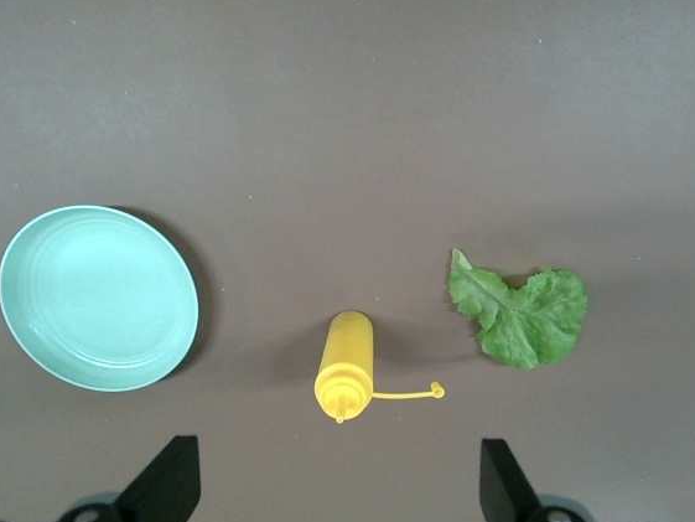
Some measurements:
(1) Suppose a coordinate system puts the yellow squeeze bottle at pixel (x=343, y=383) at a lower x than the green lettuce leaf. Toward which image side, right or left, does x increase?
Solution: right
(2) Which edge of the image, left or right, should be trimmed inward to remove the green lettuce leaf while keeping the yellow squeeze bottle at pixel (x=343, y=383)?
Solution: right
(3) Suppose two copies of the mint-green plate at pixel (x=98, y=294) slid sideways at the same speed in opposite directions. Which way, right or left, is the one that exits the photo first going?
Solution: left
